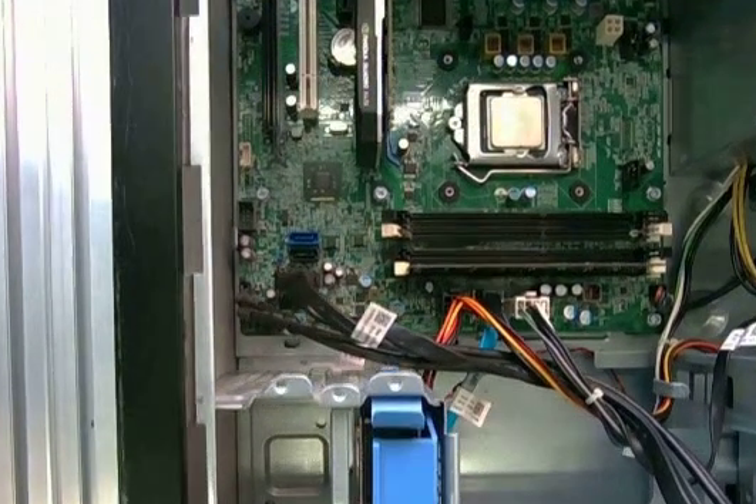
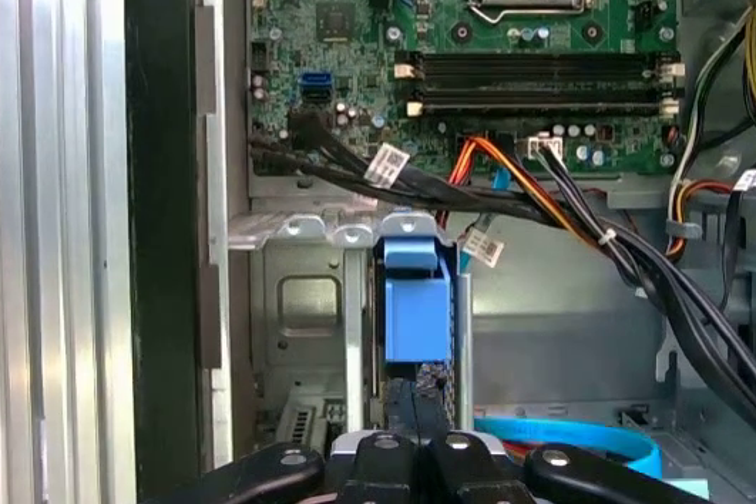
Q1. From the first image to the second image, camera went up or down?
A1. Down

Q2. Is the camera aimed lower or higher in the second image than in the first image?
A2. Lower

